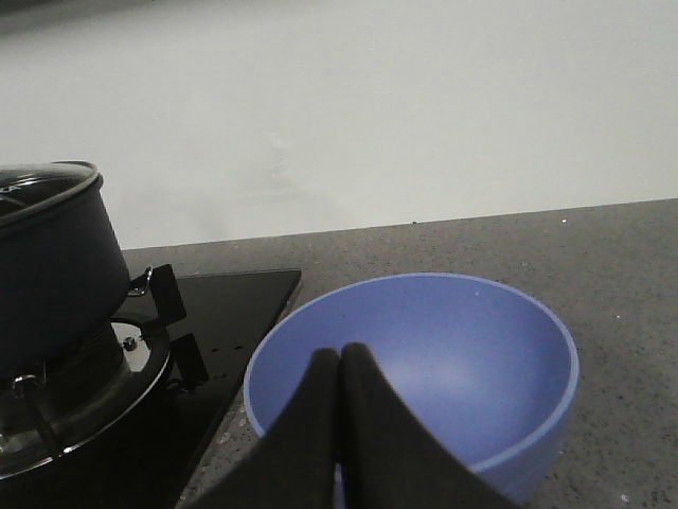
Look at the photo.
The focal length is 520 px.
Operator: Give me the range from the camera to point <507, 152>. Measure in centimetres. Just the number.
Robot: 53.9
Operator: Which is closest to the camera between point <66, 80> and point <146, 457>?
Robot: point <146, 457>
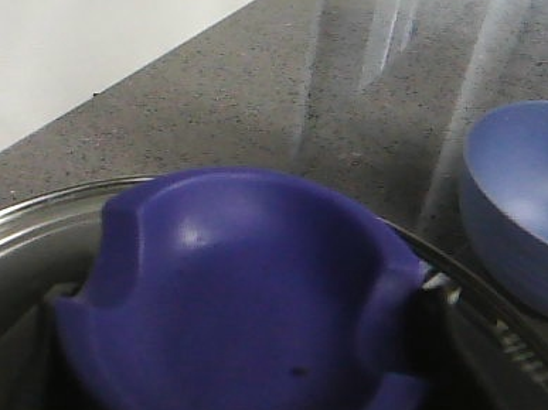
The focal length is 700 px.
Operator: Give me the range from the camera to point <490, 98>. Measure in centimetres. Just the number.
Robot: 54.4
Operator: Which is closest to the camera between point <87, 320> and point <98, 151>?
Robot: point <87, 320>
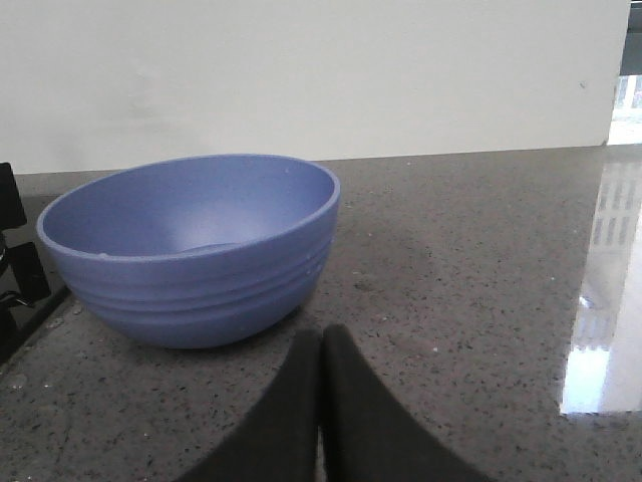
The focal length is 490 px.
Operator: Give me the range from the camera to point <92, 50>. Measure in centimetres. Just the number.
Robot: 52.4
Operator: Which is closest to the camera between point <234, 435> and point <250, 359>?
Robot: point <234, 435>
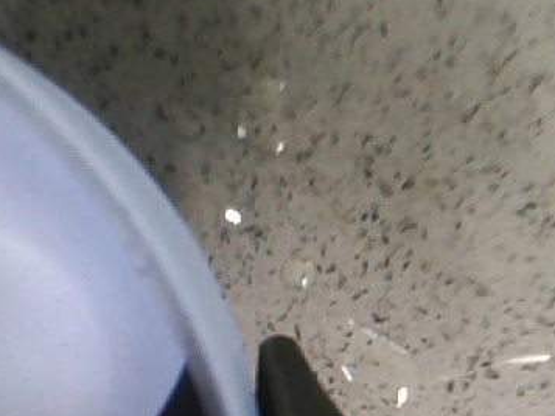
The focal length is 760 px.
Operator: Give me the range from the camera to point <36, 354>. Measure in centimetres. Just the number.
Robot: 15.1
